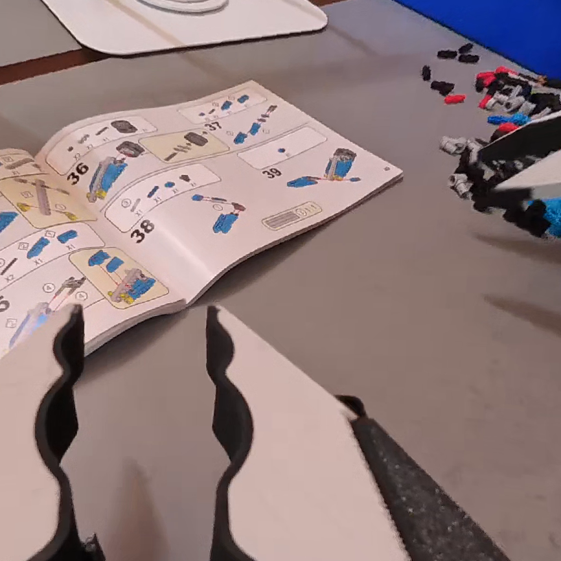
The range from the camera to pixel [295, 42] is 46.7 centimeters.
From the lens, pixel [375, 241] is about 30.9 centimeters away.
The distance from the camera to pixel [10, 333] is 18.5 centimeters.
